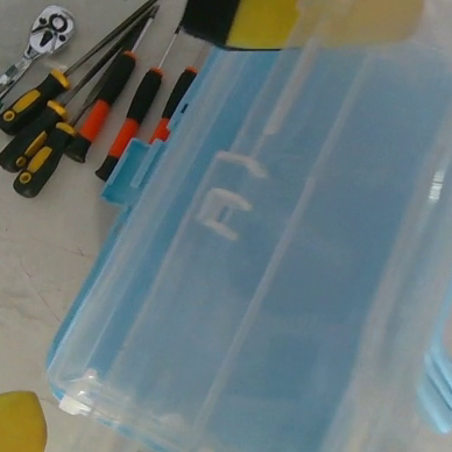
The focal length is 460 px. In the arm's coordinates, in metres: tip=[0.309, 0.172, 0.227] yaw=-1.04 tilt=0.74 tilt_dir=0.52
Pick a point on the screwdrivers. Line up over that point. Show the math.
Screwdrivers: at (92, 106)
Where the gripper would land: (266, 385)
Error right in the image ≈ -0.131 m
Error up in the image ≈ 0.206 m
Image right, in the arm's axes = (cos(yaw), sin(yaw)) = (cos(-1.04), sin(-1.04)) = (0.506, -0.862)
Image up, in the arm's axes = (-sin(yaw), cos(yaw)) = (0.862, 0.506)
Move = error right * image right + error up * image up = -0.131 * (0.506, -0.862) + 0.206 * (0.862, 0.506) = (0.111, 0.217) m
Target = tip + move = (0.309, 0.172) + (0.111, 0.217) = (0.420, 0.389) m
Length of the move = sqrt(0.111^2 + 0.217^2) = 0.244 m
Lined up before moving (within 0.02 m)? 0.244 >= 0.02, so no
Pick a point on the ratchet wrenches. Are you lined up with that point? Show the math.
Ratchet wrenches: at (44, 32)
Where the gripper would land: (266, 385)
Error right in the image ≈ -0.168 m
Error up in the image ≈ 0.262 m
Image right, in the arm's axes = (cos(yaw), sin(yaw)) = (cos(-1.04), sin(-1.04)) = (0.506, -0.862)
Image up, in the arm's axes = (-sin(yaw), cos(yaw)) = (0.862, 0.506)
Move = error right * image right + error up * image up = -0.168 * (0.506, -0.862) + 0.262 * (0.862, 0.506) = (0.141, 0.277) m
Target = tip + move = (0.309, 0.172) + (0.141, 0.277) = (0.450, 0.449) m
Length of the move = sqrt(0.141^2 + 0.277^2) = 0.311 m
Lined up (within 0.02 m)? 0.311 >= 0.02, so no
